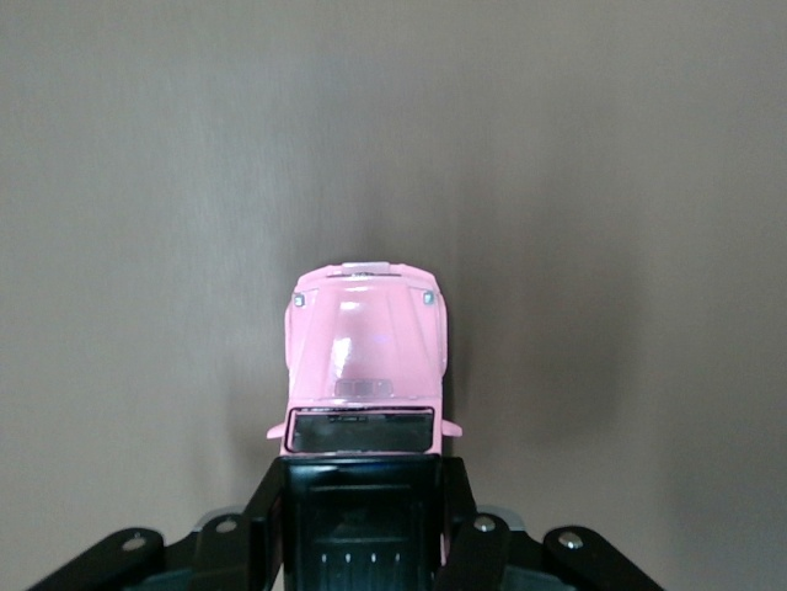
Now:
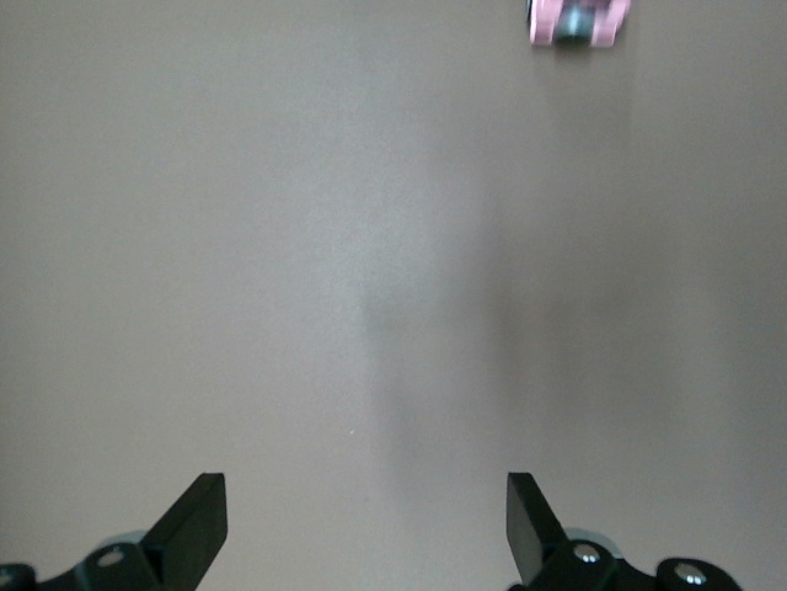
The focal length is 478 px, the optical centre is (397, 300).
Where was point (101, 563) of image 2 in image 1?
on the gripper
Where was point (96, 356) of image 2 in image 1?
out of view
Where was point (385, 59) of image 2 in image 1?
[94, 144]
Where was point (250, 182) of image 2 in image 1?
out of view
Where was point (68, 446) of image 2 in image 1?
out of view
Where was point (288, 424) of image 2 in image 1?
out of view
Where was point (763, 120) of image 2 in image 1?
[731, 311]
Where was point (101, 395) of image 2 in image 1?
out of view
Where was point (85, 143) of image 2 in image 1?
out of view
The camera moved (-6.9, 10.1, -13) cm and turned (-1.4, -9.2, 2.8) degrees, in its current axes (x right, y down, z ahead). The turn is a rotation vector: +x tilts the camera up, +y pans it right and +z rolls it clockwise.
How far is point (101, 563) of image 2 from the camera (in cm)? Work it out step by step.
In image 1: it moves with the camera, so can't triangulate
Depth: about 10.2 cm
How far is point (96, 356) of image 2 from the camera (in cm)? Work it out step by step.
In image 1: out of view, so can't triangulate
Depth: about 33.2 cm
